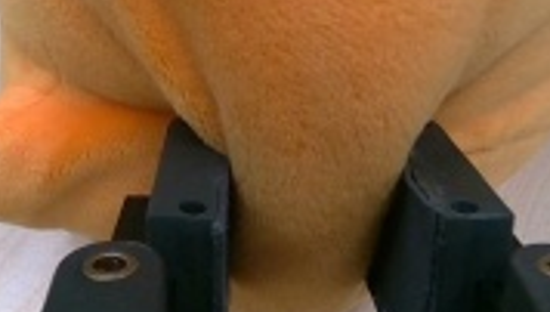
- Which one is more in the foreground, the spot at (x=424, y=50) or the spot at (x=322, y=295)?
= spot at (x=424, y=50)
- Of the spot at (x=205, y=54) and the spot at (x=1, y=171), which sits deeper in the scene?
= spot at (x=1, y=171)
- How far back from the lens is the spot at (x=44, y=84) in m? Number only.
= 0.105
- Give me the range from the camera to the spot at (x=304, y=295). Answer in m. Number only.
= 0.100
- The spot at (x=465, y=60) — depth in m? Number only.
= 0.088
